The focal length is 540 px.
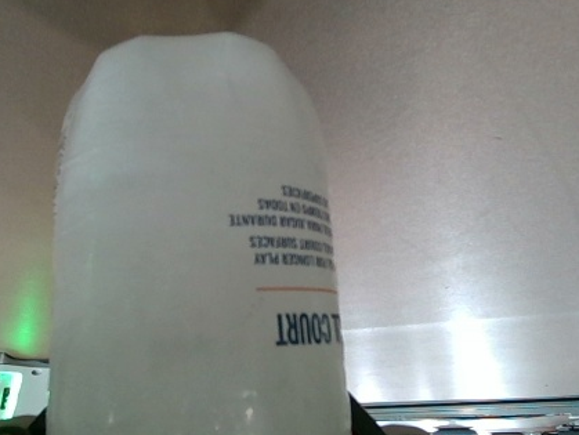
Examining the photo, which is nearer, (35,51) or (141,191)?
(141,191)

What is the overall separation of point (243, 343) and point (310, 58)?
0.382 feet

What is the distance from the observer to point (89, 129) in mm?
118

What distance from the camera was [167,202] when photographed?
0.353 ft

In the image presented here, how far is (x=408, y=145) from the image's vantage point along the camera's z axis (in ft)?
0.80

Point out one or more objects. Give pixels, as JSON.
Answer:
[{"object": "clear can", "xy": [192, 319]}]

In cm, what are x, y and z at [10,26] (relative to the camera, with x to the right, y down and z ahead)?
(-9.0, -6.2, 16.4)

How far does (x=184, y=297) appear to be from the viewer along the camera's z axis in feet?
0.34

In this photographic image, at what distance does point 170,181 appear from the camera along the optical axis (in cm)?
10.9

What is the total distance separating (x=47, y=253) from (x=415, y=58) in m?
0.27

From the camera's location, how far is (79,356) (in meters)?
0.10

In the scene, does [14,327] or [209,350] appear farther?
[14,327]

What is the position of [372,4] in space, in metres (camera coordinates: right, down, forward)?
(0.025, -0.066, 0.166)

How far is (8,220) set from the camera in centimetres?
29.7

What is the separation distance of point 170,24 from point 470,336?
0.55 meters

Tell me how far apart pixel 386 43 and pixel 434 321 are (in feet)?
1.38

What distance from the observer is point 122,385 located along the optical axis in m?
0.10

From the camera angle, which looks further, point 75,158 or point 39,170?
point 39,170
